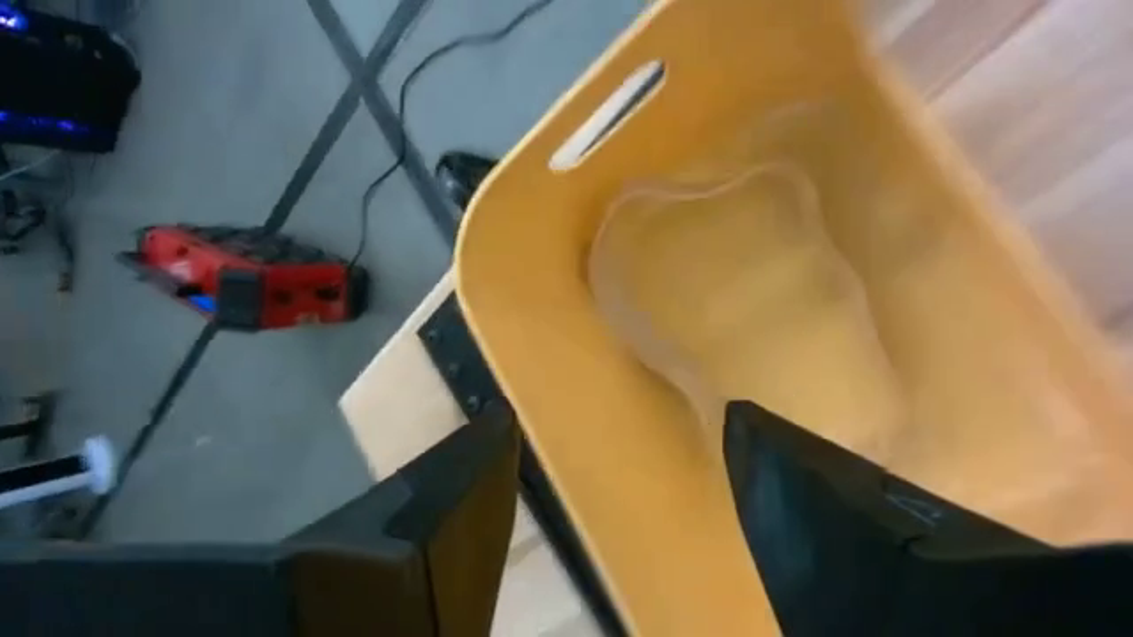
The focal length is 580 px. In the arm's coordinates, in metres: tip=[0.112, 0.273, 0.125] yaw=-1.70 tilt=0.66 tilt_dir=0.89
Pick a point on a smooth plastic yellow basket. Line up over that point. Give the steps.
Smooth plastic yellow basket: pixel (988, 413)
Spot straight below the gripper: (780, 369)
Offset right in the picture ≈ 0.063 m
Offset up in the picture ≈ -0.012 m
Picture right, in the arm's axes = (cos(yaw), sin(yaw)) = (cos(-1.70), sin(-1.70)) = (-0.129, -0.992)
Picture up, in the arm's axes = (-sin(yaw), cos(yaw)) = (0.992, -0.129)
Move = offset right × picture right + offset up × picture up = 0.063 × (-0.129, -0.992) + (-0.012) × (0.992, -0.129) = (-0.020, -0.061) m
Goal = tip + move = (0.112, 0.273) + (-0.020, -0.061) = (0.092, 0.212) m
Distance to move = √((-0.020)² + (-0.061)²) = 0.064 m
Lined up before moving (within 0.02 m)? 0.064 ≥ 0.02, so no
